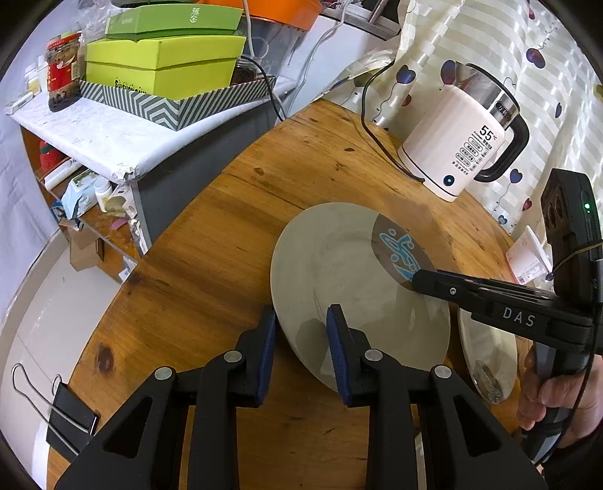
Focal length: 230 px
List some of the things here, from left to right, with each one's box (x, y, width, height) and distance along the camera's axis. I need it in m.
1. striped box: [80, 78, 189, 53]; 0.183 m
2. glass jar: [230, 58, 27, 27]; 0.275 m
3. large beige plate: [271, 203, 179, 187]; 0.169 m
4. white electric kettle: [398, 62, 131, 140]; 0.275 m

